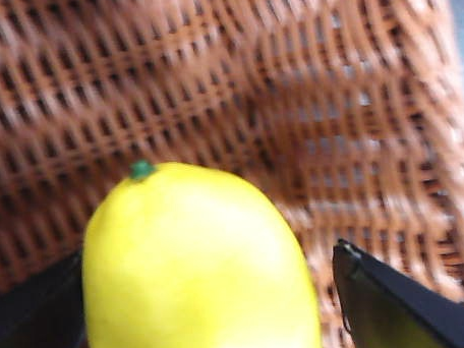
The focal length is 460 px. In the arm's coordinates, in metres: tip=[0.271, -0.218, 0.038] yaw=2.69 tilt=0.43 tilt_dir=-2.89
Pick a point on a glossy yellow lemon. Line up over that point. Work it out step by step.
Glossy yellow lemon: at (199, 295)
Spot straight below the gripper: (217, 256)
Gap right in the image ≈ -0.014 m
Gap up in the image ≈ 0.002 m
Image right, in the arm's axes = (cos(yaw), sin(yaw)) = (cos(2.69), sin(2.69)) = (-0.900, 0.436)
Image up, in the arm's axes = (-sin(yaw), cos(yaw)) = (-0.436, -0.900)
Move = gap right × image right + gap up × image up = -0.014 × (-0.900, 0.436) + 0.002 × (-0.436, -0.900) = (0.012, -0.008) m
Target = tip + move = (0.271, -0.218) + (0.012, -0.008) = (0.283, -0.226) m
Distance to move = √(0.012² + (-0.008)²) = 0.014 m
Lined up to begin with (within 0.02 m)? 0.014 < 0.02, so yes
